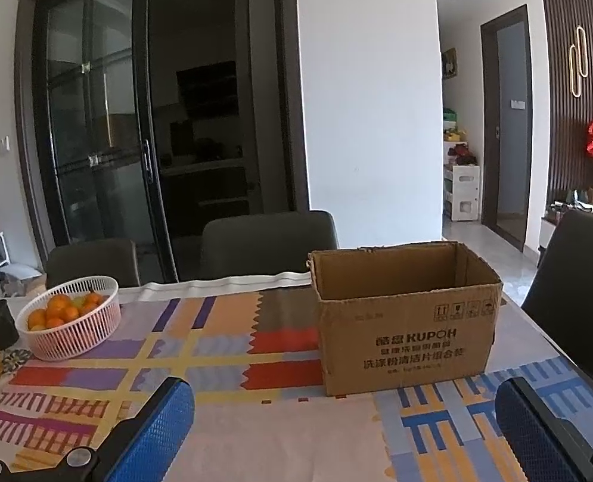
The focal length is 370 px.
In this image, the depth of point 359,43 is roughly 1.363 m.
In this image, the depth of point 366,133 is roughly 1.486 m.
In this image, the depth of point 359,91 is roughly 1.431 m.
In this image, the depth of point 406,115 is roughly 1.451 m.
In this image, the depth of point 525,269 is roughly 2.379 m.
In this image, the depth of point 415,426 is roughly 0.378 m.
